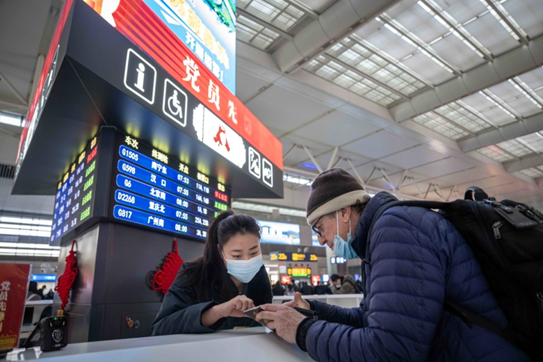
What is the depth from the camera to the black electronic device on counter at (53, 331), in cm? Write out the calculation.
Edges: (53, 316), (53, 350)
Real size parallel to the image plane: about 9.0 cm
Size in the image = 350 - 316 = 34 px
Focal length: about 340 px
Depth = focal length * real size / size in the image = 340 * 9.0 / 34 = 90.0 cm
